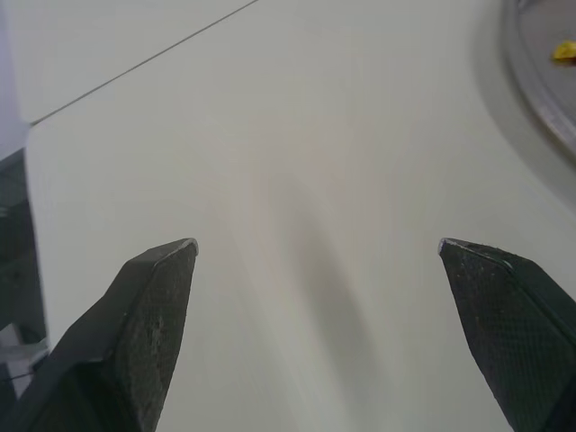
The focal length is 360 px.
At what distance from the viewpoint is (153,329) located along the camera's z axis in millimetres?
68

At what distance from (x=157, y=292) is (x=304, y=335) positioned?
0.395ft

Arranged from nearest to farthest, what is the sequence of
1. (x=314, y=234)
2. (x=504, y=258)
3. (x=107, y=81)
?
(x=504, y=258) → (x=314, y=234) → (x=107, y=81)

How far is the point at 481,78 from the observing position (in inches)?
7.47

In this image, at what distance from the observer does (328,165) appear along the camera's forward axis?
199 millimetres

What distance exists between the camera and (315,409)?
0.546ft

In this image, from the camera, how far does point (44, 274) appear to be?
230 millimetres

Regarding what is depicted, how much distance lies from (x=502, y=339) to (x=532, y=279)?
1.4 cm

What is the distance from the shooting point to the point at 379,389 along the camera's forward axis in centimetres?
16.1

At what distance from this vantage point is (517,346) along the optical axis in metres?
0.069

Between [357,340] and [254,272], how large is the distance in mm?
64

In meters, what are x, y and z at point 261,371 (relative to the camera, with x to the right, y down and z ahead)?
(-0.017, 0.077, 0.177)

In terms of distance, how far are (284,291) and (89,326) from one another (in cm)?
13.3

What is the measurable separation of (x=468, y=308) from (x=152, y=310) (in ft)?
0.240

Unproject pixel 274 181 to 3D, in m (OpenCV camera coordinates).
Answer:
(-0.012, -0.021, 0.205)

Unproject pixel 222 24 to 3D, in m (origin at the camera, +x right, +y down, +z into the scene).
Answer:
(-0.052, -0.139, 0.252)

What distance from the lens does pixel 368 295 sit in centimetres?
17.4

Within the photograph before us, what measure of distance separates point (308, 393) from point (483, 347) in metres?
0.111

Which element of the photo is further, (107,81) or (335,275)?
(107,81)

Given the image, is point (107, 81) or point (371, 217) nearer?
point (371, 217)

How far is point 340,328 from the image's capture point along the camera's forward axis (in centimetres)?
17.4

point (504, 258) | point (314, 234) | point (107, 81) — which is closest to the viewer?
point (504, 258)

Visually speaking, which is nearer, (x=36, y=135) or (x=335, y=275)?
(x=335, y=275)
